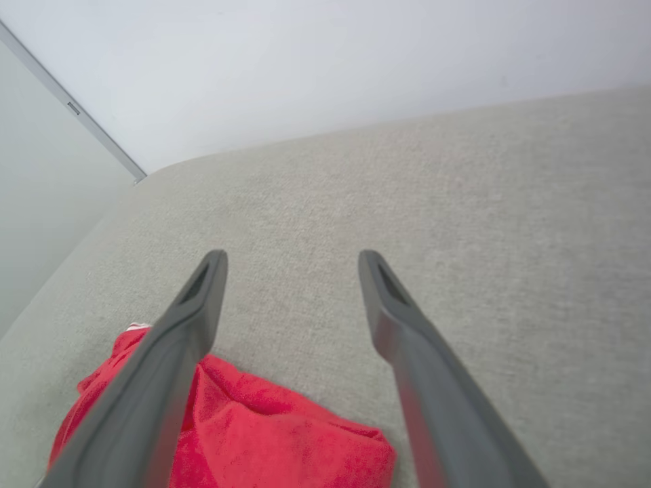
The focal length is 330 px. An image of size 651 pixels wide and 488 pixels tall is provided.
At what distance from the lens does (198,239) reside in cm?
35.9

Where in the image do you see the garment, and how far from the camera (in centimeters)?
[264, 433], 16.1 centimeters

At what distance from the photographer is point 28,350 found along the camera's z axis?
1.179 feet

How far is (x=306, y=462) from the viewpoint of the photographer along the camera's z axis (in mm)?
151

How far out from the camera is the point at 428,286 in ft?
0.71

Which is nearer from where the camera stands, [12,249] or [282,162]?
[282,162]

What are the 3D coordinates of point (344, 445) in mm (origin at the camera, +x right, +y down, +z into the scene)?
(9, 93, 153)

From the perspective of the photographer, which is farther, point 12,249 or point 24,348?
point 12,249

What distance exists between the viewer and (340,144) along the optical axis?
0.40 metres

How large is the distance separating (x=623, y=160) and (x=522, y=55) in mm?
268

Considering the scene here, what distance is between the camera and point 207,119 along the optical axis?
70.8 centimetres

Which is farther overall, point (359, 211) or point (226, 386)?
point (359, 211)

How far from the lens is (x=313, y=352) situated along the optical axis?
0.702ft

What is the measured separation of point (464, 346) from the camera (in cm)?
18.4

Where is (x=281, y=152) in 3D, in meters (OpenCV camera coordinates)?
(-0.061, -0.127, 0.450)

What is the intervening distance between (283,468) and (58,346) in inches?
13.25

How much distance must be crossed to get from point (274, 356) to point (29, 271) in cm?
90.7

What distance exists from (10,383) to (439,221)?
48.6cm
